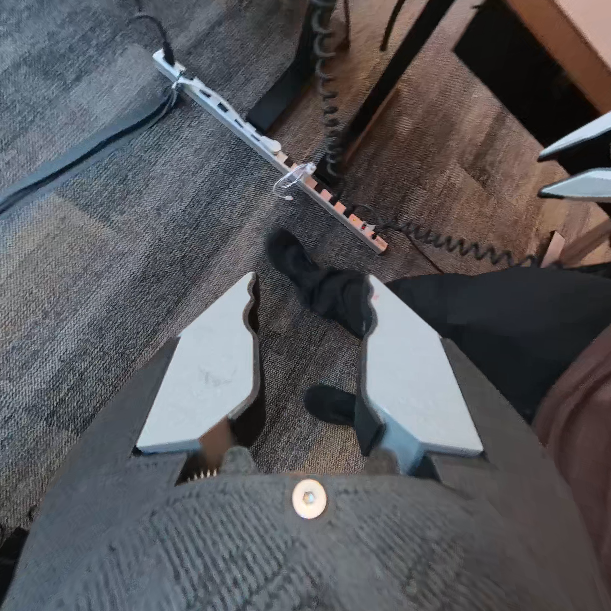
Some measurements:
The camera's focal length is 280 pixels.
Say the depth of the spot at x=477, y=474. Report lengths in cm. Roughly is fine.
6 centimetres
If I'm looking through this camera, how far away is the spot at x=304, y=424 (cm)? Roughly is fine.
90 centimetres
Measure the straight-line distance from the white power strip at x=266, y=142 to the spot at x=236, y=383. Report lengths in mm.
965 millimetres
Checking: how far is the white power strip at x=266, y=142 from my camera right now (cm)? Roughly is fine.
88 centimetres
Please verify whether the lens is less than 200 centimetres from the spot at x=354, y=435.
yep
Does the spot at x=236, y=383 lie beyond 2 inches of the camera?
yep
